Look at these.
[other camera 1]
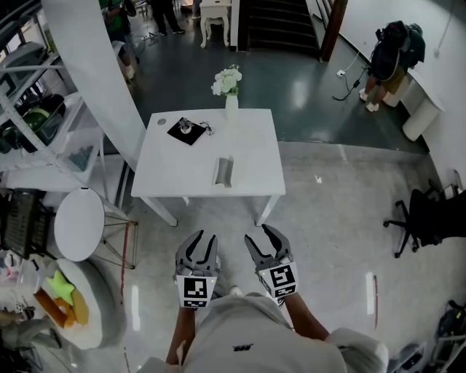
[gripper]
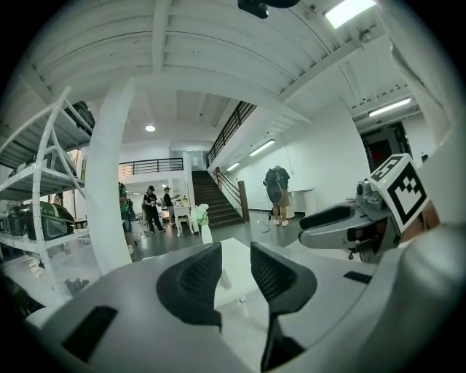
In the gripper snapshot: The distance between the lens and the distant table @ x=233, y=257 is 0.65 m.
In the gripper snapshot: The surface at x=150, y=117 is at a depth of 4.38 m.
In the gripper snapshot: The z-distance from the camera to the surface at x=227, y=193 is 4.50 m.
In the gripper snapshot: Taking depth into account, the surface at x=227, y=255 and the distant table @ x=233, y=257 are 0.06 m apart.
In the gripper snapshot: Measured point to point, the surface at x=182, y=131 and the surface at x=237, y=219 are 5.95 m apart.
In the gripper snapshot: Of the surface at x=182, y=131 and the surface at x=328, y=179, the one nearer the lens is the surface at x=328, y=179.
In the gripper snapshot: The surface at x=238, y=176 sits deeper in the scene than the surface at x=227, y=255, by 4.89 m.
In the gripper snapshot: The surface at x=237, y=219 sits 3.26 m from the camera.
